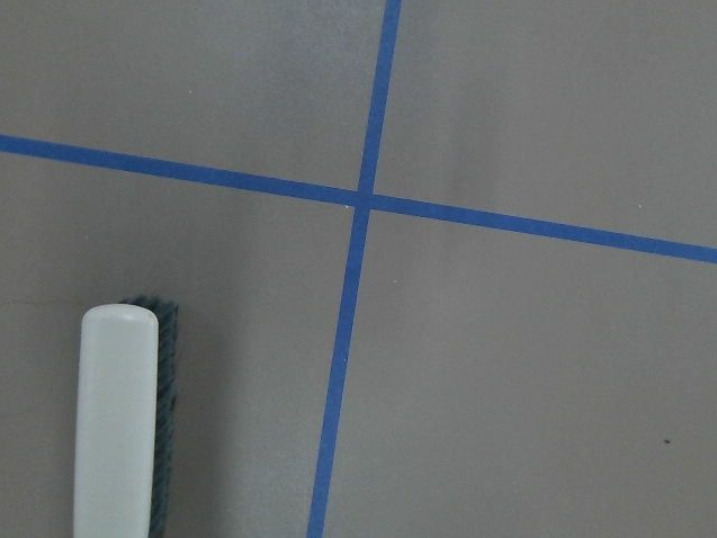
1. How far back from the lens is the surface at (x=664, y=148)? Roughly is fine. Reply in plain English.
Looks like 35 cm.
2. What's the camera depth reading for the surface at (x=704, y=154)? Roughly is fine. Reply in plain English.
36 cm, roughly.
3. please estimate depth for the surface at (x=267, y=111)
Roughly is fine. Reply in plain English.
Depth: 32 cm.
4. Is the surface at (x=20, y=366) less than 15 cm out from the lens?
no
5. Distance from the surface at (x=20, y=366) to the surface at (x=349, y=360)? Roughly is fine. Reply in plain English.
~20 cm
